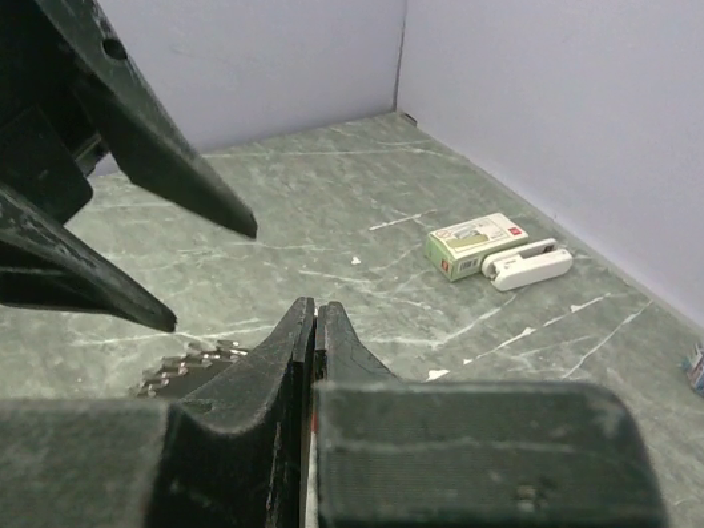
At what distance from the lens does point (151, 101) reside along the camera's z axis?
187 mm

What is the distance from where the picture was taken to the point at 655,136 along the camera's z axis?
22.59 inches

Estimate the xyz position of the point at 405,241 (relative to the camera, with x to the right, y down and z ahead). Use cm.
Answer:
(6.7, -2.9, 66.1)

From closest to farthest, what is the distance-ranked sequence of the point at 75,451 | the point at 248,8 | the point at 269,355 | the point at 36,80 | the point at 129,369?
the point at 75,451
the point at 269,355
the point at 36,80
the point at 129,369
the point at 248,8

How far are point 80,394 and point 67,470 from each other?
503 millimetres

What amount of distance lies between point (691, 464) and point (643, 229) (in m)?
0.277

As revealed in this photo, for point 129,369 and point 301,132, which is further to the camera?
point 301,132

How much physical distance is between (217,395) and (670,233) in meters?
0.643

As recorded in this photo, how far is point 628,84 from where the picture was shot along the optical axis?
58.1 cm

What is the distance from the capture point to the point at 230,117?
2.679 ft

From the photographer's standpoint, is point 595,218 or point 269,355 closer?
point 269,355

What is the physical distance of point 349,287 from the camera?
590 mm

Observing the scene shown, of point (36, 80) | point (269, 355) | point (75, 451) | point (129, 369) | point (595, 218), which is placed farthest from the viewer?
point (595, 218)

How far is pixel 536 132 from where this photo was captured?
71.3cm

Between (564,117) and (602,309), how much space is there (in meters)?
0.251

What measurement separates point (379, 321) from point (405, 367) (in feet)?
0.209

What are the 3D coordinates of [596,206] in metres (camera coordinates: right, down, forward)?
(0.311, -0.073, 0.667)

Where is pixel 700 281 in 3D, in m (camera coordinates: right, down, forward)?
(0.385, 0.019, 0.582)

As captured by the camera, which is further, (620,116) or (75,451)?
(620,116)

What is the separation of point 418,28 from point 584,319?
1.790ft

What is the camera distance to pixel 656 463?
451mm

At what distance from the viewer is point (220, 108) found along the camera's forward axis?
797 millimetres

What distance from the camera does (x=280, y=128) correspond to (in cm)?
87.5
